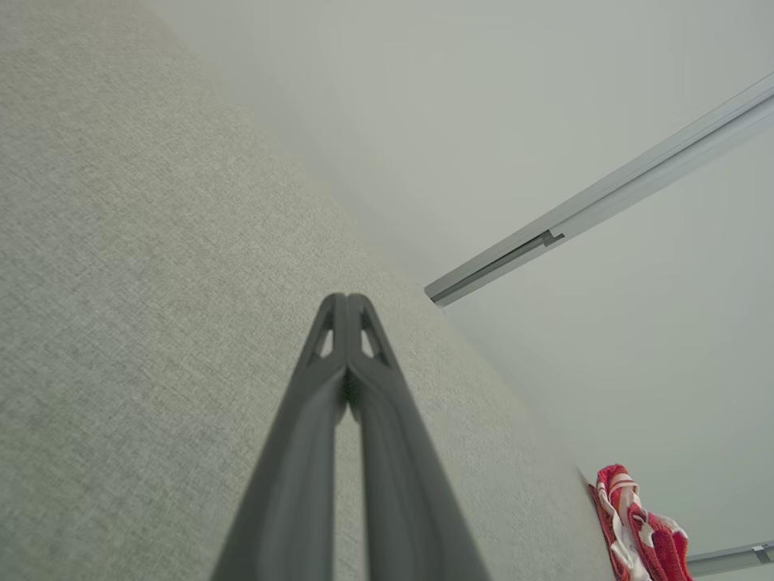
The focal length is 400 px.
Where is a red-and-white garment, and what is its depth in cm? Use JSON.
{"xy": [645, 537], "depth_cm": 46.7}
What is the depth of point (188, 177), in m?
0.265
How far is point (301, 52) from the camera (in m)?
0.624
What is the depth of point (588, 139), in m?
0.602
